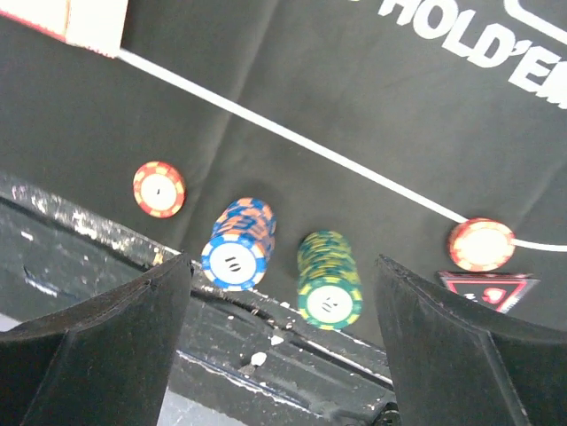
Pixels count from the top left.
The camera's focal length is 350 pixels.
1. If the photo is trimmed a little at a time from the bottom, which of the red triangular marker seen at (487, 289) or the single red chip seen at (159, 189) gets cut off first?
The red triangular marker.
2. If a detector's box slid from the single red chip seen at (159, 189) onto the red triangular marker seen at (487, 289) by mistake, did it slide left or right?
Right.
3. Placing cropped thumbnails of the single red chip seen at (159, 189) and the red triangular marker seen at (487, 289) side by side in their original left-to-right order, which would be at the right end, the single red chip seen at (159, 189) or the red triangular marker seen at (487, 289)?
The red triangular marker.
